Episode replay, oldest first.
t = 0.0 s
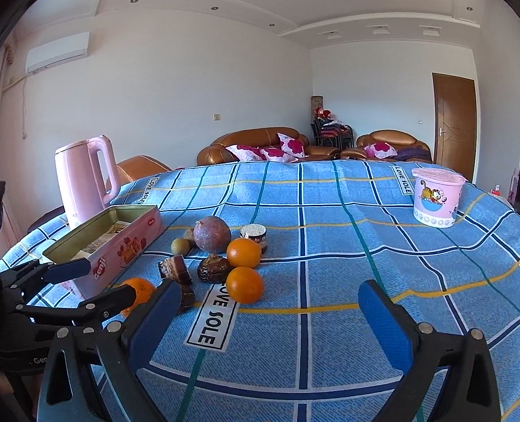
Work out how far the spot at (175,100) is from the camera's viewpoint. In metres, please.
2.25 m, roughly.
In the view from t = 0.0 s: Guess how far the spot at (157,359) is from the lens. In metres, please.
I'd estimate 0.13 m.
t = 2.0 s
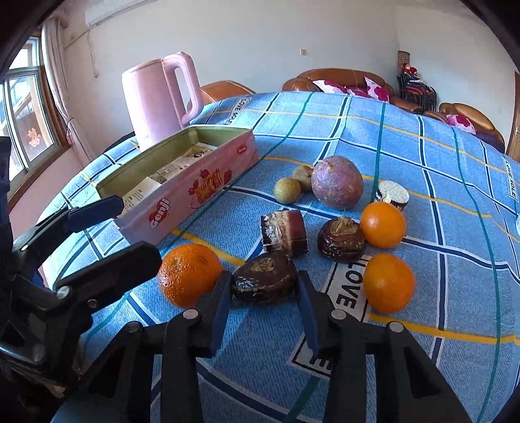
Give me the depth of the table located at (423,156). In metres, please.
Around 0.22 m.
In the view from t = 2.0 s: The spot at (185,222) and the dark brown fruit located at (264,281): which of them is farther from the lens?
The spot at (185,222).
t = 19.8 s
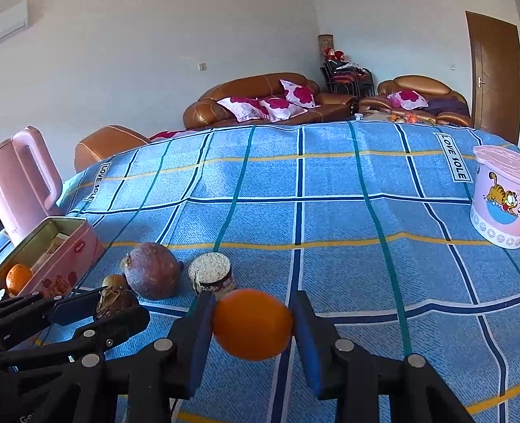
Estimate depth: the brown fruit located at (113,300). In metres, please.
That's 0.14 m.
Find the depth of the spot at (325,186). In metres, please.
0.30 m from the camera.
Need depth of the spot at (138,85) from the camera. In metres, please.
I'd say 2.00 m.
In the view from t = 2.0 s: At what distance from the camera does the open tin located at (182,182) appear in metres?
It's roughly 0.18 m from the lens.
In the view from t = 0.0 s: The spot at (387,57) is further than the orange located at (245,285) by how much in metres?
My estimate is 2.59 m.
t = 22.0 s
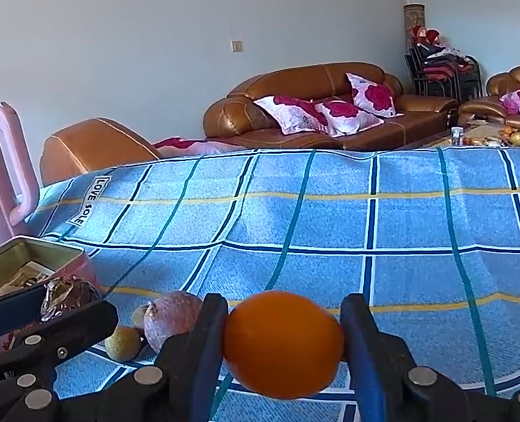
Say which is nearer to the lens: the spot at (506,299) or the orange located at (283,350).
The orange located at (283,350) is in front.
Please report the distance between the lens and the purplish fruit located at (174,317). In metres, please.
Close to 0.22 m.
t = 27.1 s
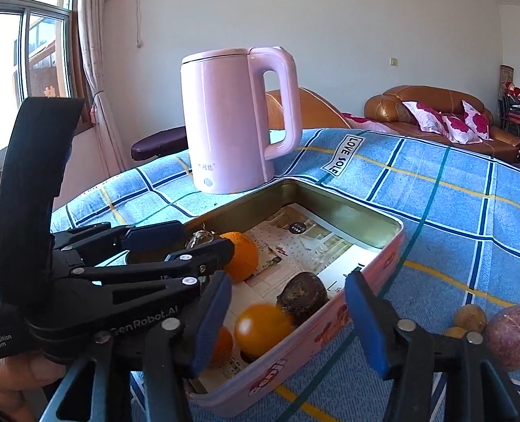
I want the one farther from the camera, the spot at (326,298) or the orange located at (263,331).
It's the spot at (326,298).
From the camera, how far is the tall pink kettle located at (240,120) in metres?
It's about 0.33 m away.
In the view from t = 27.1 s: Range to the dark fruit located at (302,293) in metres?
The camera is 0.16 m from the dark fruit located at (302,293).
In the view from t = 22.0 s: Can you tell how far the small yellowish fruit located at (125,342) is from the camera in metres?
Somewhere near 0.24 m.
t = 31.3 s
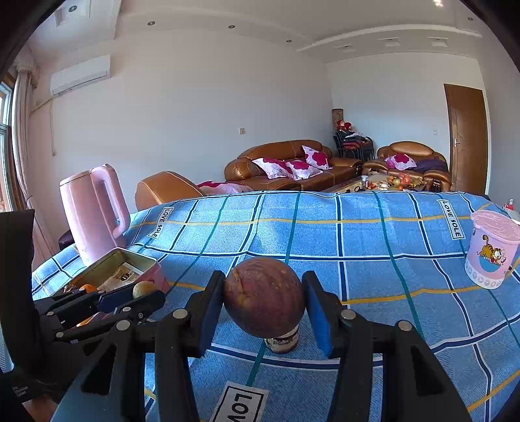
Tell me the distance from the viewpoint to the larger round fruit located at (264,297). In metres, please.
The camera is 0.09 m from the larger round fruit located at (264,297).
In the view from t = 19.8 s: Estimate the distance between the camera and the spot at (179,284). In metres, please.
It's roughly 0.20 m from the lens.
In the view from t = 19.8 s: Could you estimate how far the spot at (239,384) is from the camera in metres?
Around 0.12 m.
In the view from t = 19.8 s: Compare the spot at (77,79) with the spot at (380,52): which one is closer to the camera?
The spot at (77,79) is nearer the lens.
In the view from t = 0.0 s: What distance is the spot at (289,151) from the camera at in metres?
Depth: 2.97 m.
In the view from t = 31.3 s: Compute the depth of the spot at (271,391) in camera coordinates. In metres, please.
About 0.12 m.
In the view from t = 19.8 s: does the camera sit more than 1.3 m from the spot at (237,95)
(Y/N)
Y
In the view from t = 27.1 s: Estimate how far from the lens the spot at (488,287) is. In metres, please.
About 0.14 m.
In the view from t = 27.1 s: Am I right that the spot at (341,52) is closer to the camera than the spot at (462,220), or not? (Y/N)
N
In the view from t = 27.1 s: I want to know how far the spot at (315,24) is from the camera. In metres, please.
About 1.78 m from the camera.
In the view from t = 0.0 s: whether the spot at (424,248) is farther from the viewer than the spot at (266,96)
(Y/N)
N
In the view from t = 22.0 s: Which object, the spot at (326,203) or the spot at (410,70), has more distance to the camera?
My answer is the spot at (410,70).
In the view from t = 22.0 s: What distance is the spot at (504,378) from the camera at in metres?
Around 0.16 m.
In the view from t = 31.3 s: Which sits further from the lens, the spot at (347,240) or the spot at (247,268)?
The spot at (347,240) sits farther back.
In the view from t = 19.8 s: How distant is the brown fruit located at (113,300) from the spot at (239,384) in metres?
Straight line: 0.10 m.
